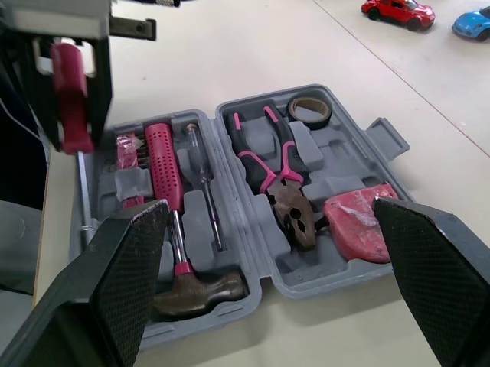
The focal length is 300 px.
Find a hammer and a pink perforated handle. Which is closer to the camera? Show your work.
Hammer: at (193, 297), depth ≈ 18.5 cm
Pink perforated handle: at (167, 185), depth ≈ 23.8 cm
Depths: 18.5 < 23.8
Closer: hammer
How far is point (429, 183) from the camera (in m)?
0.24
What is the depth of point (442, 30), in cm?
41.0
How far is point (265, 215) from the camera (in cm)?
22.1
